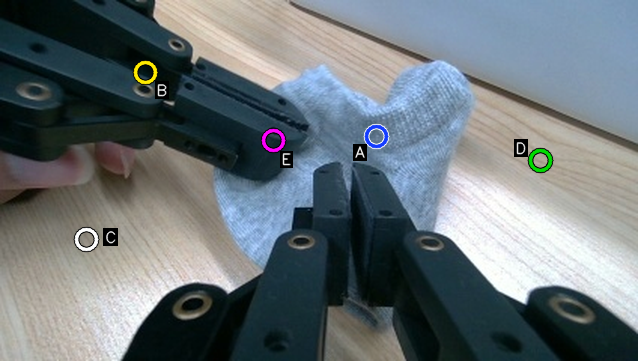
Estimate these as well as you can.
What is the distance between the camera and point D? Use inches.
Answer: 5.0 inches
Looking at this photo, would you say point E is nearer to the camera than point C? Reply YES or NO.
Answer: YES
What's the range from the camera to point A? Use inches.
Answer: 3.7 inches
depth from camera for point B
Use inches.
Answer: 4.2 inches
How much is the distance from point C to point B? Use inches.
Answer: 2.9 inches
